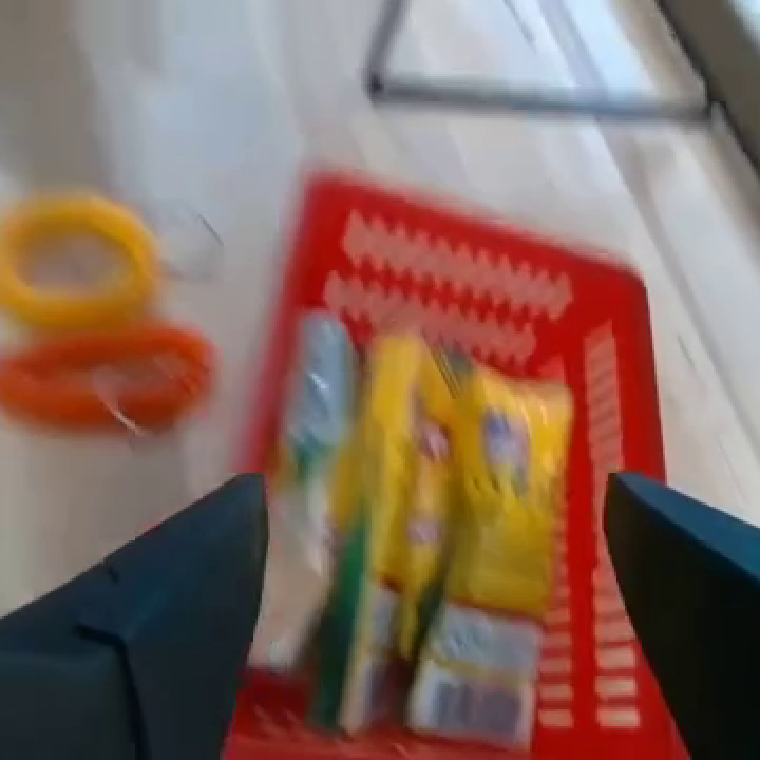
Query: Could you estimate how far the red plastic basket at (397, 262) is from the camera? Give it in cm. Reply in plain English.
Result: 22.3 cm.
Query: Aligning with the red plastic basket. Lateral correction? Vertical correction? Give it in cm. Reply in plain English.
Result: Jog 0.7 cm to the left and 1.3 cm up.
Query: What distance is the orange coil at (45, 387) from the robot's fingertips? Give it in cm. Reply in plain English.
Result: Estimated at 14.2 cm.
